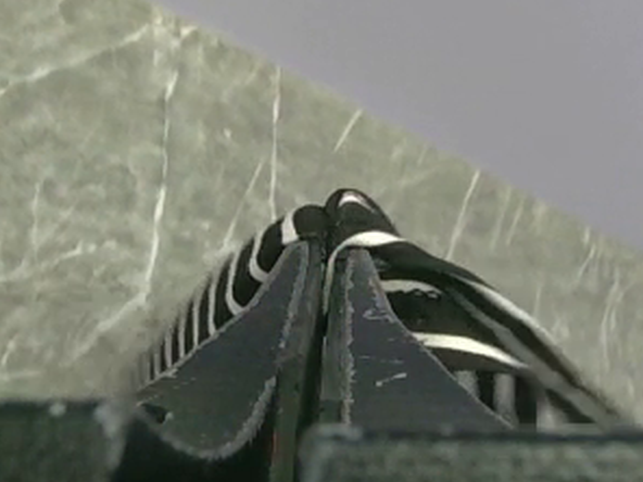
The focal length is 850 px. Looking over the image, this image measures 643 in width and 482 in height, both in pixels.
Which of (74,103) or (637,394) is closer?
(74,103)

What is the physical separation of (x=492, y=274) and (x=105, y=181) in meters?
0.387

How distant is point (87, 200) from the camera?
635 mm

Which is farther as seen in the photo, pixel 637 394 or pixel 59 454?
pixel 637 394

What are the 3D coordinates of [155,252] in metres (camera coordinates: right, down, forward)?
(-0.124, 0.008, 0.649)

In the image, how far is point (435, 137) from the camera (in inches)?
33.71

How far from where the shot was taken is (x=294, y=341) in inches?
3.91

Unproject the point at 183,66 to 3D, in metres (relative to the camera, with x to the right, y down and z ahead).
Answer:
(-0.118, -0.151, 0.726)

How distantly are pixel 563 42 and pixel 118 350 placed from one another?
44.6 cm

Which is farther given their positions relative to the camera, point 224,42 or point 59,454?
point 224,42

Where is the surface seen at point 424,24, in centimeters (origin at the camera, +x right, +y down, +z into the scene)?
(9.0, -18.9, 72.6)

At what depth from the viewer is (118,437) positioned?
40mm

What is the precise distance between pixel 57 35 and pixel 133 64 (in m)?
0.063

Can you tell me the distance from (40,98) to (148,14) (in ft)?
0.445

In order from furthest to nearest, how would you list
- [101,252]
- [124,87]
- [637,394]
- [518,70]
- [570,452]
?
[637,394]
[518,70]
[124,87]
[101,252]
[570,452]

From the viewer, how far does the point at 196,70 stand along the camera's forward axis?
731 mm

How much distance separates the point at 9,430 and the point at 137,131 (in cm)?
66.4

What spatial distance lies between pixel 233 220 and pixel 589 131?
1.200ft

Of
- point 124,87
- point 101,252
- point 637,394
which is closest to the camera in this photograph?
point 101,252

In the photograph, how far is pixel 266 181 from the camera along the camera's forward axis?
0.729 metres

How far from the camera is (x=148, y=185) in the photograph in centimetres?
66.6

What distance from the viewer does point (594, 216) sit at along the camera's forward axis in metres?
0.937

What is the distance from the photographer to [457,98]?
801 mm
